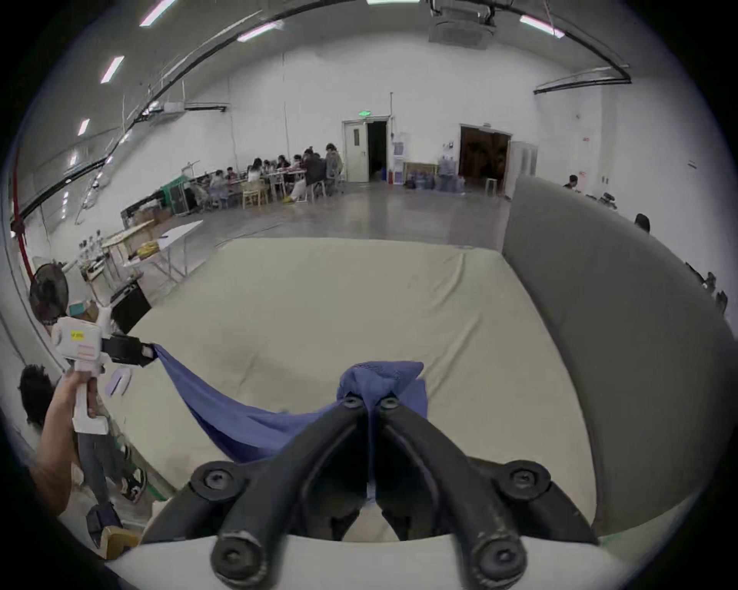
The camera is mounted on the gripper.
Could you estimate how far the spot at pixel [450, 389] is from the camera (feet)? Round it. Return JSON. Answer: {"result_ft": 2}
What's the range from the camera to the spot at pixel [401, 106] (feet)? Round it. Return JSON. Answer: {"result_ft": 15}
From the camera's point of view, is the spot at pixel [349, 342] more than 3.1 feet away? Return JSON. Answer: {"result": false}
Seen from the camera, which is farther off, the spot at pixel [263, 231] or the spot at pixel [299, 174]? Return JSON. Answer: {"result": "spot at pixel [299, 174]"}
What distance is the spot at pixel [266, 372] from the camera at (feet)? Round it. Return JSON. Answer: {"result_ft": 2}
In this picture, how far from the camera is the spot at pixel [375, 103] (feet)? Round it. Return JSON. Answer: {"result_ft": 16}
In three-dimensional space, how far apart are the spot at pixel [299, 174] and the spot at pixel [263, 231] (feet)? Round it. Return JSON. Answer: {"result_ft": 7}
